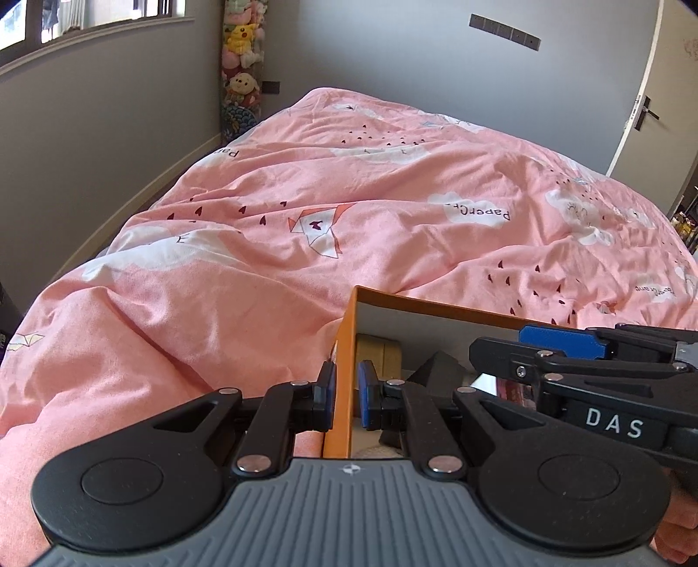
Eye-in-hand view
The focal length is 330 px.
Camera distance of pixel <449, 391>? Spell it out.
Twenty-six centimetres
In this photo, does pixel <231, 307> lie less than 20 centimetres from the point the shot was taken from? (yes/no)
No
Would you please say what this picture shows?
A black gripper is held over an open box with orange edges, in front of a bed covered with a pink patterned duvet.
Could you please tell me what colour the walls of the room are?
Grey.
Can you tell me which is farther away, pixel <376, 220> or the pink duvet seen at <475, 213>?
The pink duvet seen at <475, 213>
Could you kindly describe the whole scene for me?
This is a bedroom with grey walls, a window at the upper left and a pale door at the right, and a rumpled pink duvet with printed patterns covers the bed. In the foreground, a black gripper reaches towards an open box with orange edges that has several items inside, and another black device marked "DAS" is at the right with part of a hand below it. A tall column of plush toys stands in the far corner.
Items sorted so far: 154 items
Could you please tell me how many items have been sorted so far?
154 items.
